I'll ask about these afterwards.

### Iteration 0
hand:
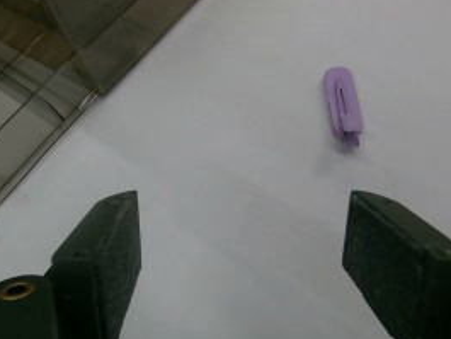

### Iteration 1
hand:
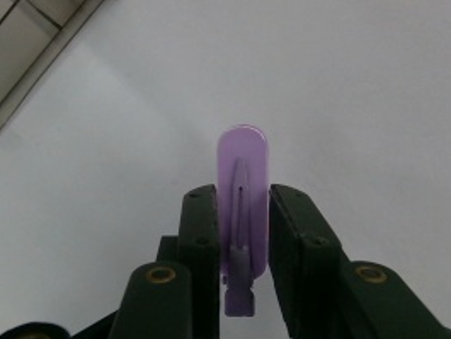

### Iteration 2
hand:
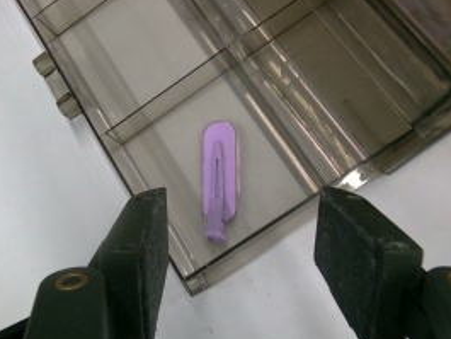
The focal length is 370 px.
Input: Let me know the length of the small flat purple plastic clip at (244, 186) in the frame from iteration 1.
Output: roughly 1.8 in
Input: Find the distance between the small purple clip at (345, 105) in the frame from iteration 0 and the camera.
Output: roughly 7.4 in
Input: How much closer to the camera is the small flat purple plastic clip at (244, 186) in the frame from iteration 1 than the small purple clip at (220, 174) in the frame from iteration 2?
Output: 3.1 in
